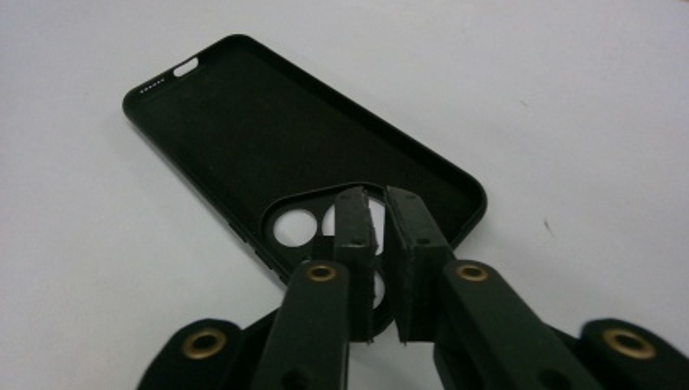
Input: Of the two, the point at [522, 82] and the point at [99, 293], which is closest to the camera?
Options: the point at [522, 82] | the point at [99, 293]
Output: the point at [99, 293]
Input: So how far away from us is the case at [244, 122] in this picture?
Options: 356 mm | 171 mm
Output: 171 mm
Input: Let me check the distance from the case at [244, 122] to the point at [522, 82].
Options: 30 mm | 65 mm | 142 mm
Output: 142 mm
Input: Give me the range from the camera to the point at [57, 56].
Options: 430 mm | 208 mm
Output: 208 mm
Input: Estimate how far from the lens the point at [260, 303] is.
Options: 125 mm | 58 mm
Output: 125 mm
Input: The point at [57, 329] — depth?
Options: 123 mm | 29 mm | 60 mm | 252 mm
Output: 123 mm
